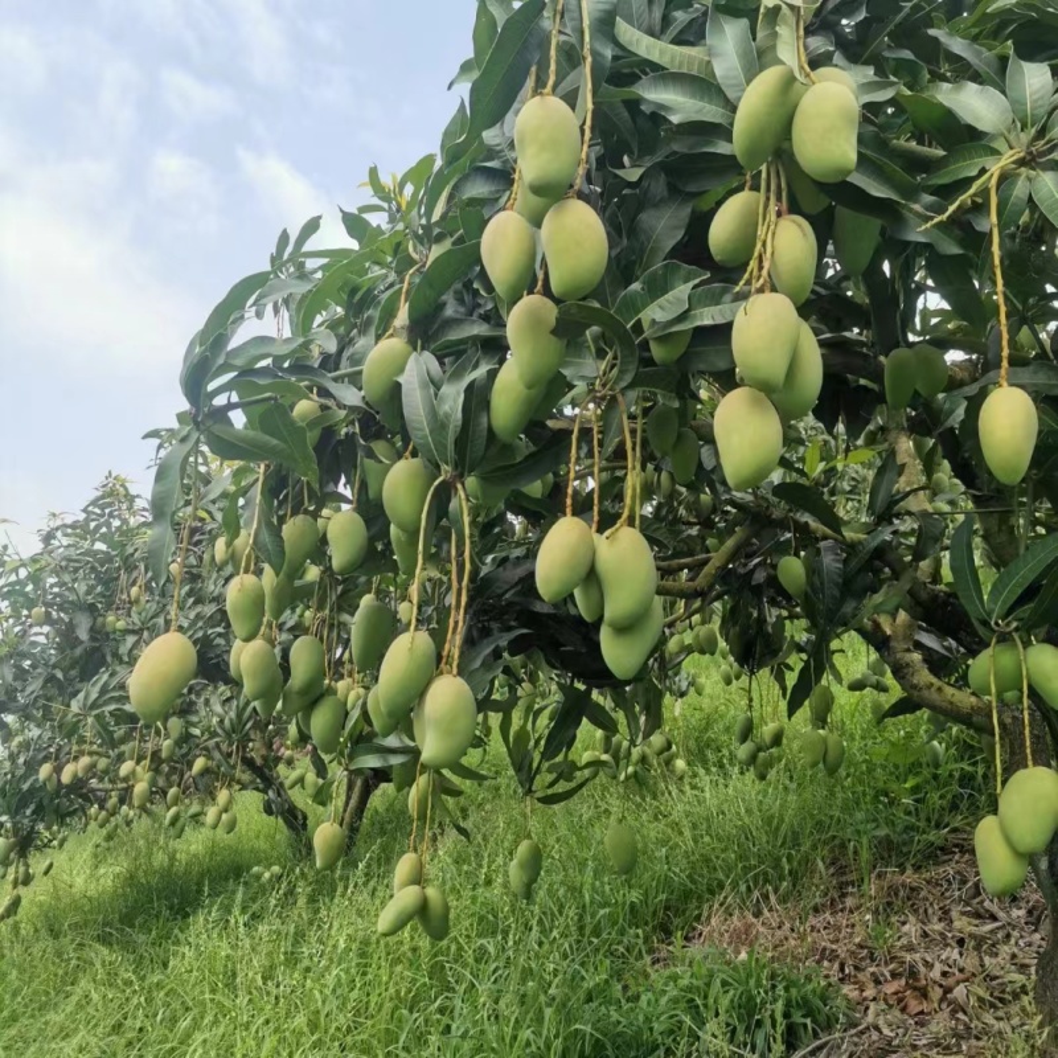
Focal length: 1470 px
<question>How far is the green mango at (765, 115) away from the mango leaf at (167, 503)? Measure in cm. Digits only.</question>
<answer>81.6</answer>
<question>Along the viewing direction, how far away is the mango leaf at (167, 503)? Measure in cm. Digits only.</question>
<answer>173.9</answer>
